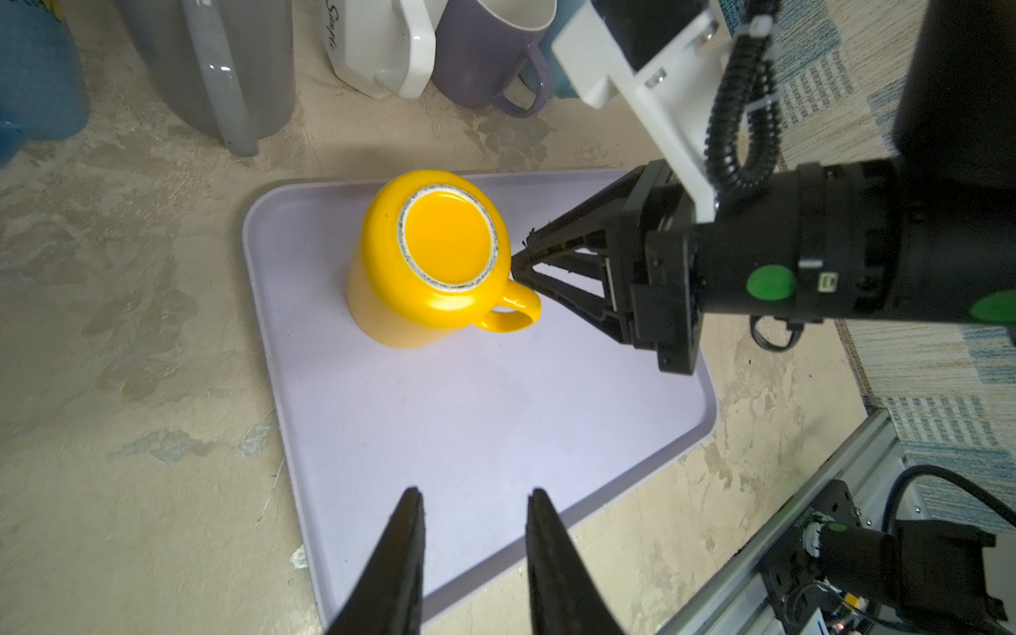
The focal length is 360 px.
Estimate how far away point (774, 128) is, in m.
0.13
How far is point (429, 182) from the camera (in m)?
0.18
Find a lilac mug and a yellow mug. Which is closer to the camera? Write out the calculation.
Lilac mug: at (488, 34), depth ≈ 25.1 cm
Yellow mug: at (432, 259), depth ≈ 16.8 cm
Comparison: 16.8 < 25.1
Closer: yellow mug
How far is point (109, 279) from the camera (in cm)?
19.4
